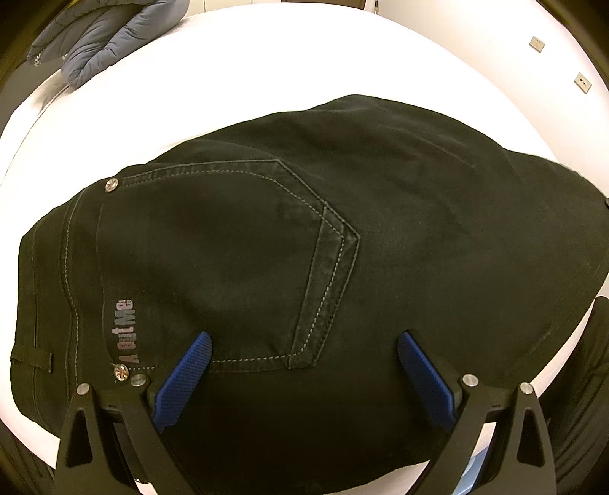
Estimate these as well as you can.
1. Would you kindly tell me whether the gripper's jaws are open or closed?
The gripper's jaws are open, with a wide gap between them.
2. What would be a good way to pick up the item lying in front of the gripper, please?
Pinch a fold of the fabric and lift gently.
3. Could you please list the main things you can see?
There is a black garment with a stitched pocket on a rounded white surface, a bundled grey-blue padded item, two small square plates in the background, and a gripper with blue pads.
4. Quick one: depth of the point at column 262, row 126 (m)?
about 0.274 m
5. I'd like to know the distance between the point at column 384, row 317 and the seat pocket at pixel column 228, row 259. Give it in m.
about 0.162 m
6. Estimate how far from the lens the seat pocket at pixel column 228, row 259 is. Give it in m.
about 0.222 m
